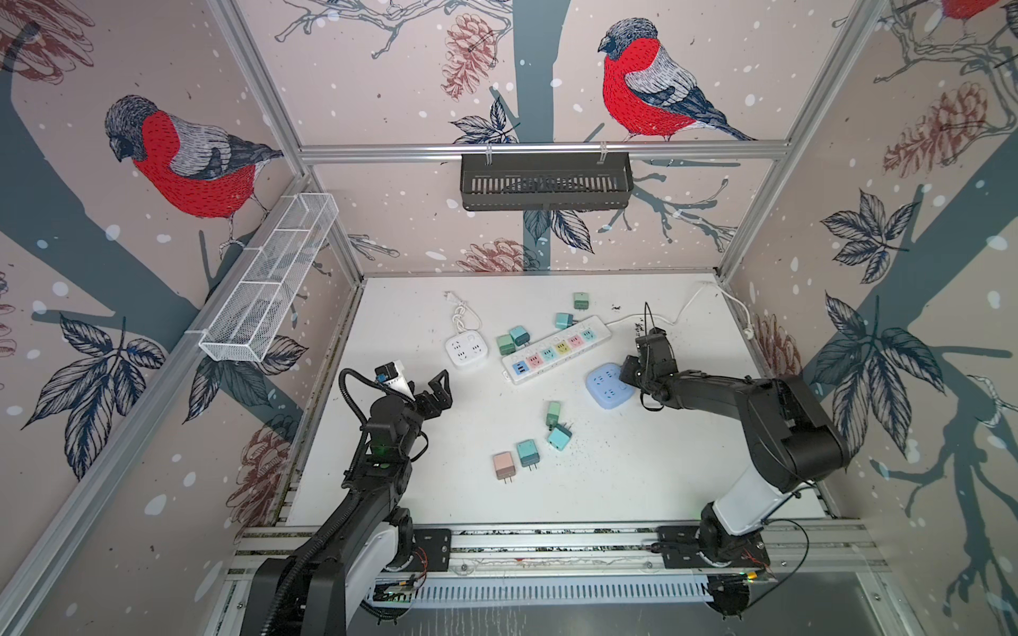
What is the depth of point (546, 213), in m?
1.119
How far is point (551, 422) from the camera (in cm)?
89.2
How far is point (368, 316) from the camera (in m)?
1.142
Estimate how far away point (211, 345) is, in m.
0.640
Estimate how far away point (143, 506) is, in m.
0.585
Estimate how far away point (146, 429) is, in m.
0.545
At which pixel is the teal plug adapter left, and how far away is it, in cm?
(520, 337), 105.5 cm
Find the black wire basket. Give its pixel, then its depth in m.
(502, 184), 1.079 m
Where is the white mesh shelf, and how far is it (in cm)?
(233, 335), 70.1 cm
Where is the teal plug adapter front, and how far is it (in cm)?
(529, 456), 84.2 cm
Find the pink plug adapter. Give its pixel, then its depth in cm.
(505, 467), 83.3 cm
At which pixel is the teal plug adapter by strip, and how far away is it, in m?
(562, 320), 1.090 m
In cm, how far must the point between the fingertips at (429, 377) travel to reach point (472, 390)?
14.9
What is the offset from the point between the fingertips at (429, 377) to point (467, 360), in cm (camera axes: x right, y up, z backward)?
6.7, 2.0, -13.8
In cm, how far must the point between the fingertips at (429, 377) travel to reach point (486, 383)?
17.4
